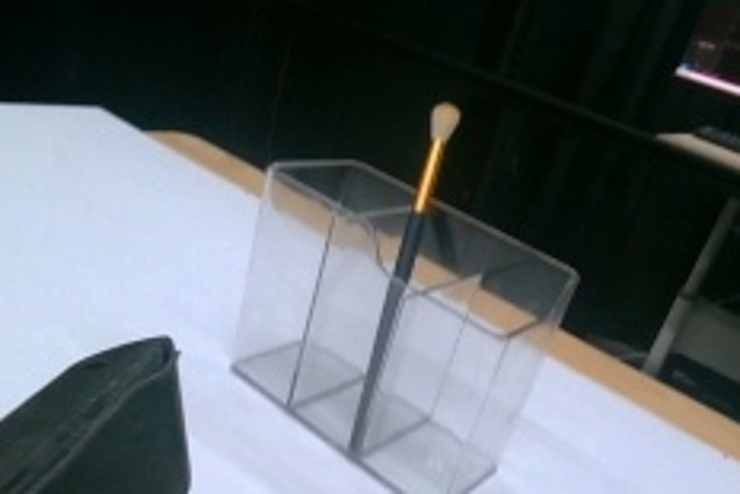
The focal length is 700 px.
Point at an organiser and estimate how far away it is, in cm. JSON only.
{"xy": [403, 326], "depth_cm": 26.8}
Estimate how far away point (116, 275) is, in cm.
37.9
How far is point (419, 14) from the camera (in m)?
1.60
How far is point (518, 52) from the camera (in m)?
1.72
